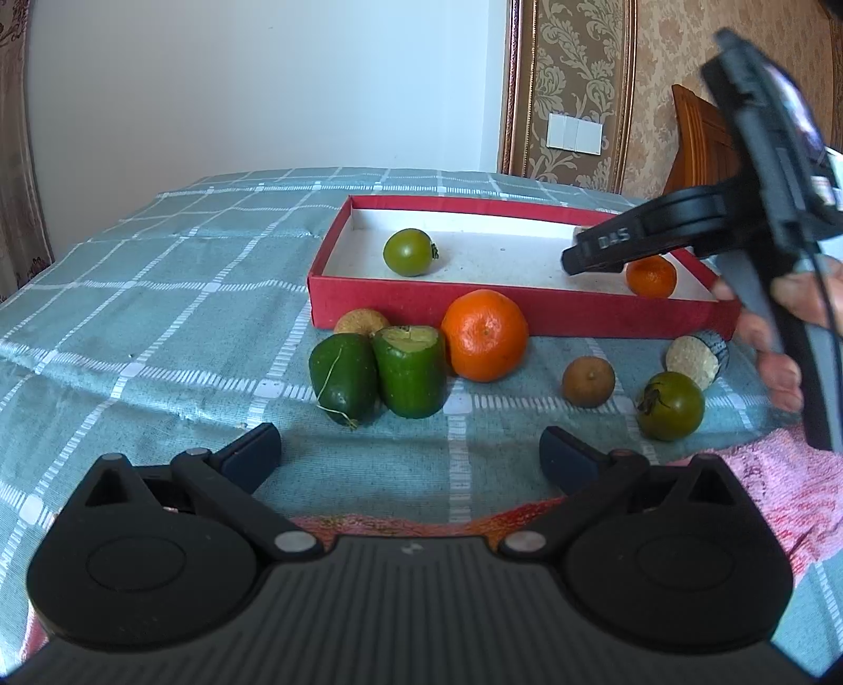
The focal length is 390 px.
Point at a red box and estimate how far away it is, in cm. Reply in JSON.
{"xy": [558, 314], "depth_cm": 21.7}
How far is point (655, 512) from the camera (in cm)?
6.1
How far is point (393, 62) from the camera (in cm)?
74.7
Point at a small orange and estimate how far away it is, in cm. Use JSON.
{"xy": [651, 275], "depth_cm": 26.7}
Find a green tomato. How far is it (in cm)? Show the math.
Pixel: (410, 252)
Endpoints: (392, 235), (428, 271)
Size in the image = √((428 − 392)² + (271 − 235)²) = 51 px
Real size ≈ 3.5 cm
Distance = focal length × real size ÷ size in the image = 390 × 3.5 ÷ 51 = 26.8 cm
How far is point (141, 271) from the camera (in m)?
0.292
